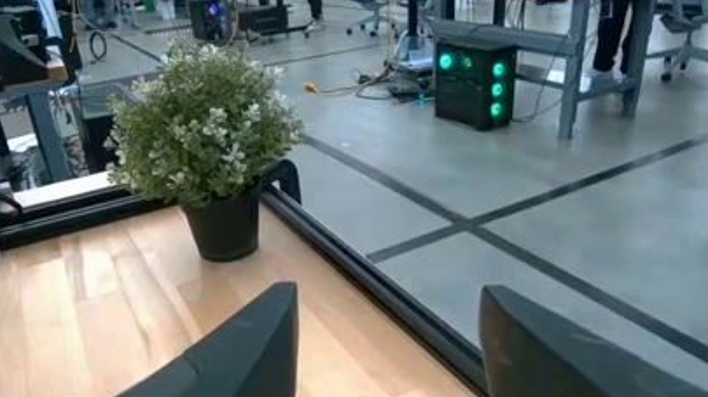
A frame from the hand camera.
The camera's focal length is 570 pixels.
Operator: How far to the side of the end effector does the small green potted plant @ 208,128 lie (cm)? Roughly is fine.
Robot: left by 12 centimetres
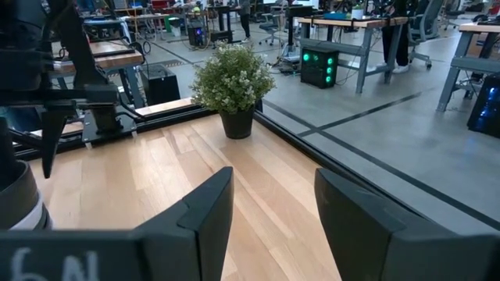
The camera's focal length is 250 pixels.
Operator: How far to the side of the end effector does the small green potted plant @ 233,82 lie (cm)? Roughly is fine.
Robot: left by 4 centimetres
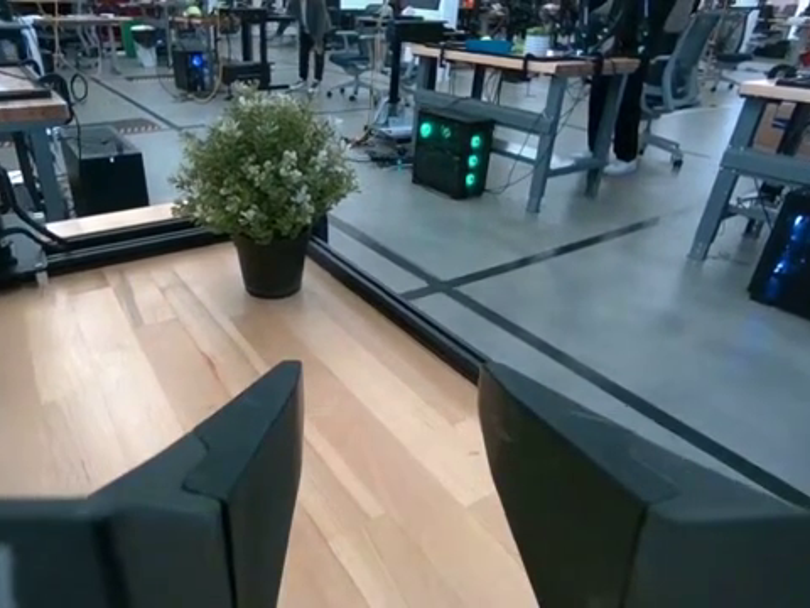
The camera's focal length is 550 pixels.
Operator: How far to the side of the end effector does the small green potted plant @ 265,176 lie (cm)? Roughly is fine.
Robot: left by 7 centimetres
